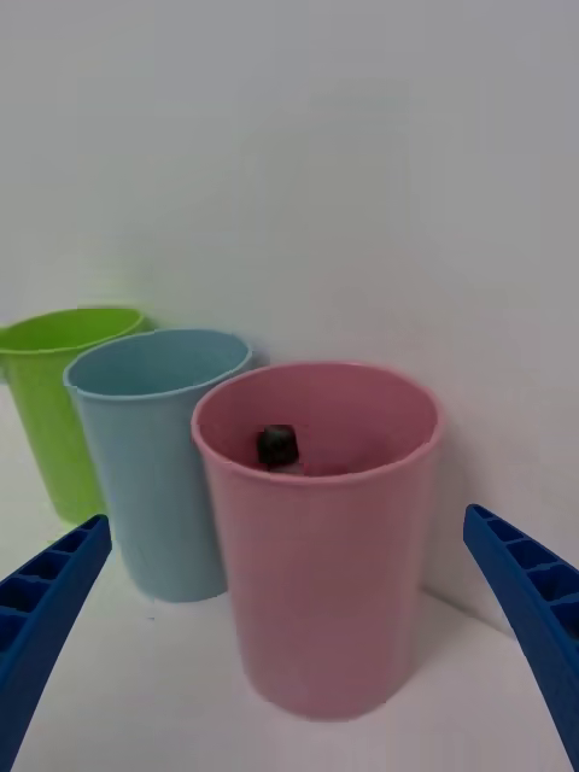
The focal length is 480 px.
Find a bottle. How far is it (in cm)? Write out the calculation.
Pixel: (276, 446)
Endpoints: (257, 450), (295, 443)
Size in the image = √((295 − 257)² + (450 − 443)²) = 39 px
True size ≈ 3.3 cm
Distance from the camera = focal length × true size / size in the image = 480 × 3.3 / 39 = 40.6 cm
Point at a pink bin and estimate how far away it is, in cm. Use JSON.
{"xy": [326, 579], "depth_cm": 28.5}
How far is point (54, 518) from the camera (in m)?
0.57
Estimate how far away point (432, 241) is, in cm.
32.9
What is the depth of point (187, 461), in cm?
38.7
